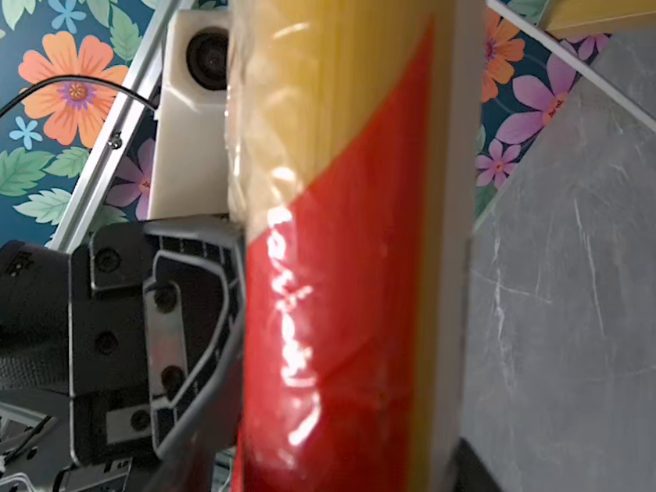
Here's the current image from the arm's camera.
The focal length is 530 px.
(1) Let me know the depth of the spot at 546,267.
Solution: 479 millimetres.
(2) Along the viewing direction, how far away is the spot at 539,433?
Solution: 432 millimetres.
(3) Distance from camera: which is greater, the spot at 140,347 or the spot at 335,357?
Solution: The spot at 140,347.
